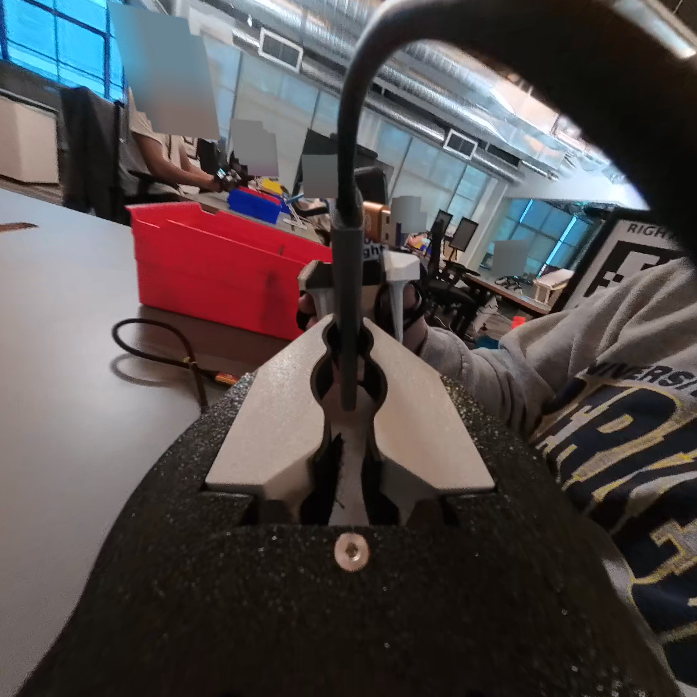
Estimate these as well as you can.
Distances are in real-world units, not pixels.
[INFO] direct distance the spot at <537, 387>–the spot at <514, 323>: 6.8 feet.
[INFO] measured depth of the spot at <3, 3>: 11.7 feet.
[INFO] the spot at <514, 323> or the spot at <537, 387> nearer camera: The spot at <537, 387>.
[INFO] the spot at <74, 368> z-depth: 0.7 feet.
